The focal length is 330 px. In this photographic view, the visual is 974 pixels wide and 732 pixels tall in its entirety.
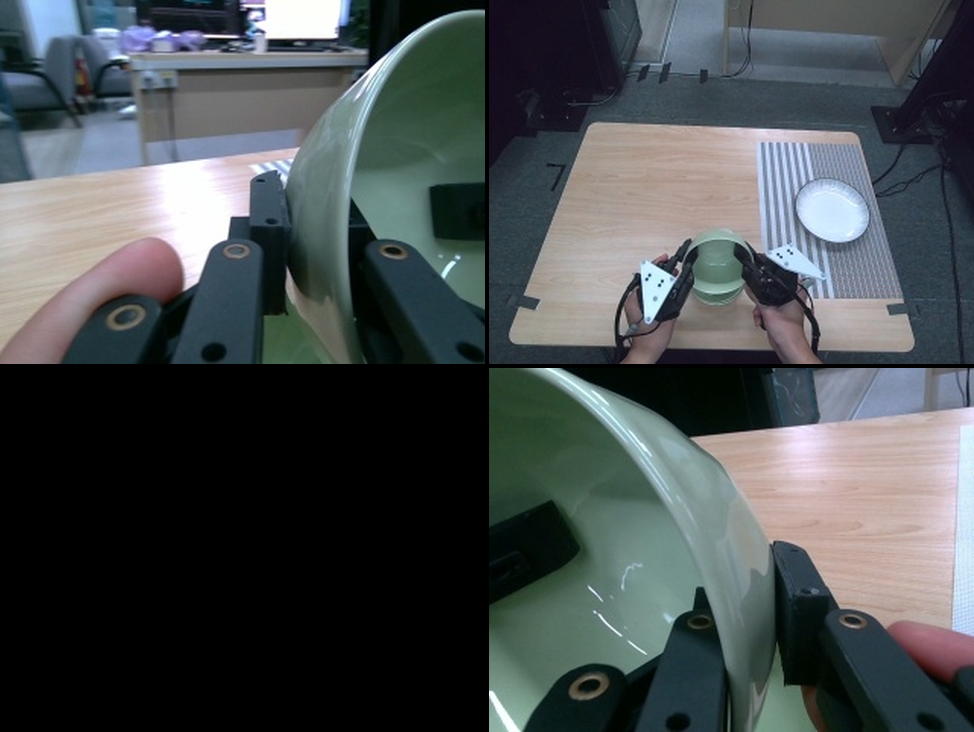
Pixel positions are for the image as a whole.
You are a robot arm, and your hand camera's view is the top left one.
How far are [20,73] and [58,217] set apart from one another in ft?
9.452

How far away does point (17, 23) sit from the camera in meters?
3.487

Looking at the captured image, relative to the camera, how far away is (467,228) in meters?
0.118

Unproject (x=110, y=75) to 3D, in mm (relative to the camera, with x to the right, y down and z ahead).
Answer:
(-1322, -1073, 3389)

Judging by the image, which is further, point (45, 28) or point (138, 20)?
point (45, 28)

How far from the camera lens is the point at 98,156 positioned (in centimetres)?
233.4

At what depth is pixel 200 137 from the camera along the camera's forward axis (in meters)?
1.742

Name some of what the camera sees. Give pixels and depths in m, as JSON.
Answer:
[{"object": "bowl", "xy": [467, 137], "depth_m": 0.144}]

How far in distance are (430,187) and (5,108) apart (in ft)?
6.399

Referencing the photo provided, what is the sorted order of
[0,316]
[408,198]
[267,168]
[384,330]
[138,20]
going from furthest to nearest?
[138,20], [267,168], [0,316], [408,198], [384,330]

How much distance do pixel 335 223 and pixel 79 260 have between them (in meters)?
0.329

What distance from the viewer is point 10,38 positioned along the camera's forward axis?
11.529 ft

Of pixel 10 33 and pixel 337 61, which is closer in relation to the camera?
pixel 337 61

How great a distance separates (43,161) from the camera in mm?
2259

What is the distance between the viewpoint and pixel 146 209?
42.2cm

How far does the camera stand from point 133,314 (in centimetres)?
6.0

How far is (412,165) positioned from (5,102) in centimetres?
194.5

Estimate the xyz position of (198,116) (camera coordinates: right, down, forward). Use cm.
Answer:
(-21.5, -33.5, 169.0)
